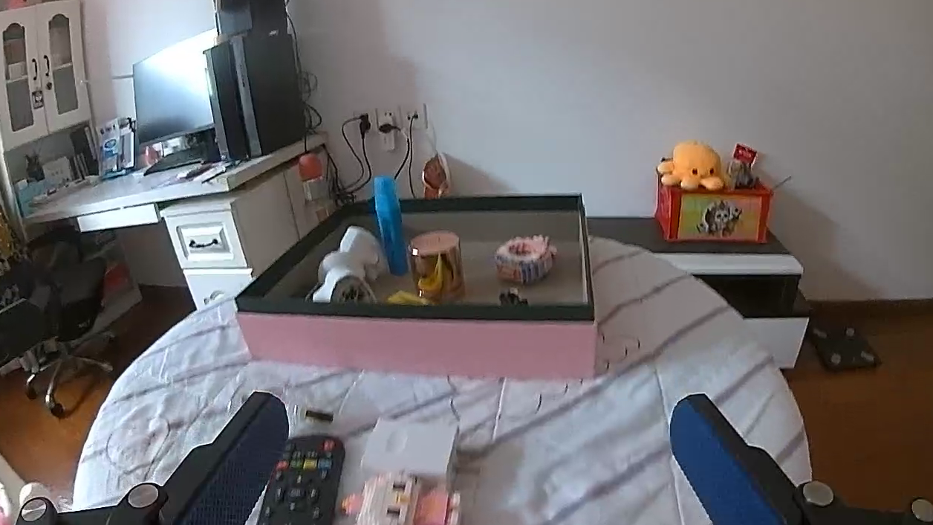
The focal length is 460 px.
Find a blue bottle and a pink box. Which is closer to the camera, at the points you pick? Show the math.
Blue bottle: pixel (388, 210), depth ≈ 42.9 cm
Pink box: pixel (470, 337), depth ≈ 30.2 cm
Depths: 30.2 < 42.9
Closer: pink box
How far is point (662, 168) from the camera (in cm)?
120.9
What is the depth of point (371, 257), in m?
0.436
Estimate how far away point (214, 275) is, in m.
1.148
